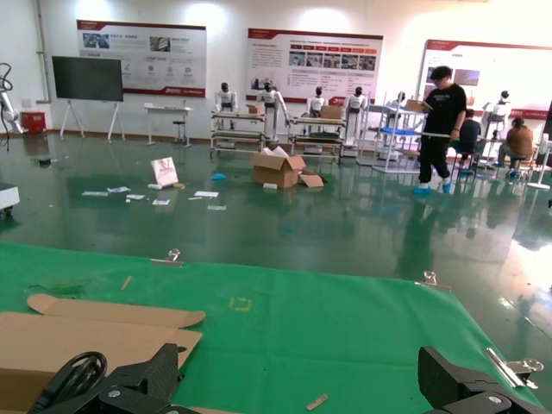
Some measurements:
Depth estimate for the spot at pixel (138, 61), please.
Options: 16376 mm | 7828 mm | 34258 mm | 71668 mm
7828 mm
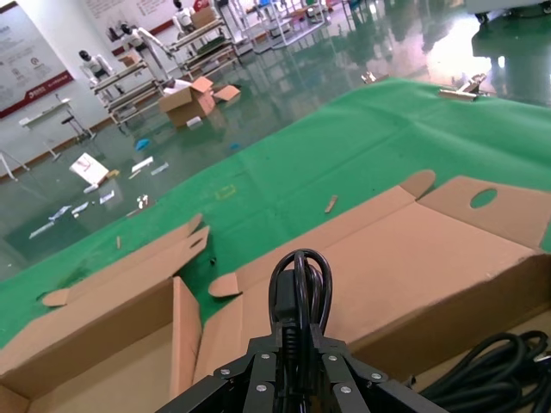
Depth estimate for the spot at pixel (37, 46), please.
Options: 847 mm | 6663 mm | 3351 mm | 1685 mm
6663 mm
